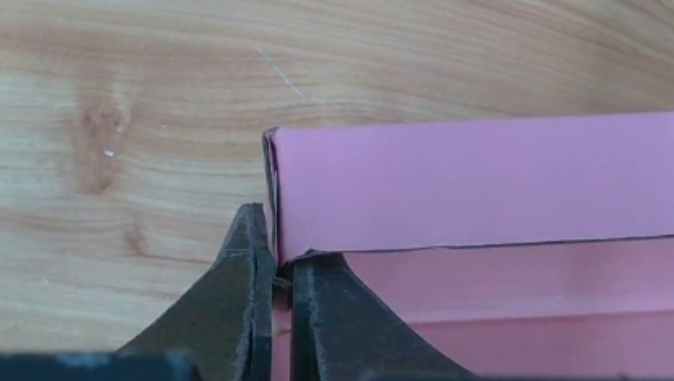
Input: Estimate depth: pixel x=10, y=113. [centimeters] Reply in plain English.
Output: The depth at pixel x=10, y=113 is 19.5cm.
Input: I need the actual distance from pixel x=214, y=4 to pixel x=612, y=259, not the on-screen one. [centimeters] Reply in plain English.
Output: Measured in 3D, the distance from pixel x=214, y=4 to pixel x=612, y=259 is 13.3cm.
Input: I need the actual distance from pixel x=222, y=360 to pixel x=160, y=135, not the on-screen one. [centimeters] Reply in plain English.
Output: The distance of pixel x=222, y=360 from pixel x=160, y=135 is about 13.1cm.
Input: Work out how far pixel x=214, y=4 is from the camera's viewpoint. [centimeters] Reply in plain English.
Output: The estimated depth of pixel x=214, y=4 from the camera is 20.7cm.
